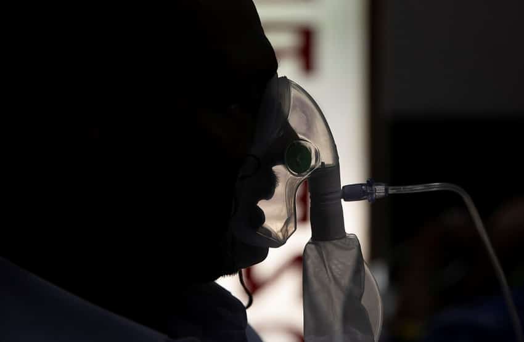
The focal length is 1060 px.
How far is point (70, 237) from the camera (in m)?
0.738
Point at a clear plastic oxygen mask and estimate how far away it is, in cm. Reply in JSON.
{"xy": [280, 163], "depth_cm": 80.0}
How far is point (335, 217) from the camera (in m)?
0.814
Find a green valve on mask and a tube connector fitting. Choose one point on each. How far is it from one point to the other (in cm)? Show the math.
Green valve on mask: at (298, 158), depth ≈ 80.1 cm
Tube connector fitting: at (364, 191), depth ≈ 82.4 cm
Difference in the image plane ≈ 5.8 cm
Depth difference = 82.4 − 80.1 = 2.3 cm
Total distance = √(difference in the image plane² + depth difference²) = √(5.8² + 2.3²) = 6.2 cm
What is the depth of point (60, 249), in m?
0.740
